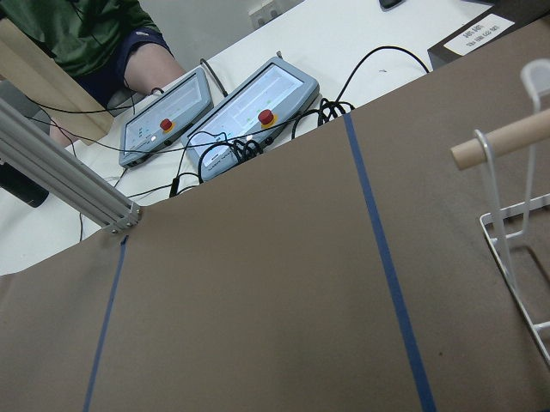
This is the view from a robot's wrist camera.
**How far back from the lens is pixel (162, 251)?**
Maybe 582 mm.

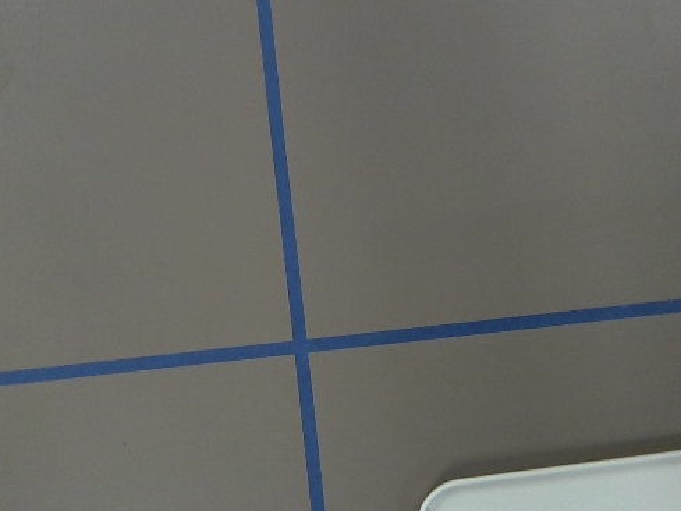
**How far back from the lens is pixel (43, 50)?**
Maybe 476 mm.

